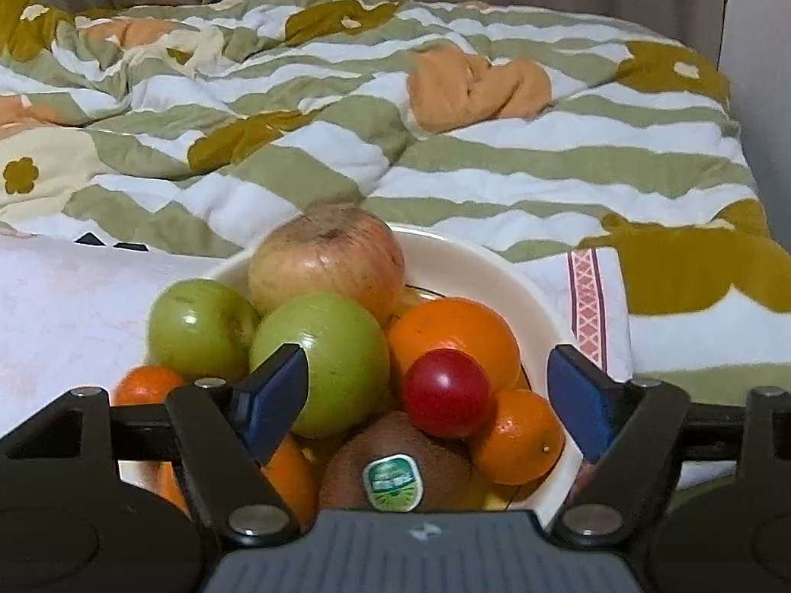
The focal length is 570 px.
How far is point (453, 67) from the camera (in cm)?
84.2
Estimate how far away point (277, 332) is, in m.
0.207
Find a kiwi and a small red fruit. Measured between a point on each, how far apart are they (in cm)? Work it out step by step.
Kiwi: pixel (392, 469), depth: about 18.2 cm
Small red fruit: pixel (446, 392), depth: about 19.0 cm
Gap across the image: about 3.2 cm
Depth gap = 19.0 - 18.2 = 0.8 cm
Distance = sqrt(gap across the image^2 + depth gap^2) = sqrt(3.2^2 + 0.8^2) = 3.3 cm
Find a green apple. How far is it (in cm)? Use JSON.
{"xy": [345, 348], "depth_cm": 19.9}
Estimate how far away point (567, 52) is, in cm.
90.8
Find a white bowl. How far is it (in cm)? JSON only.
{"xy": [443, 265], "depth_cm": 29.3}
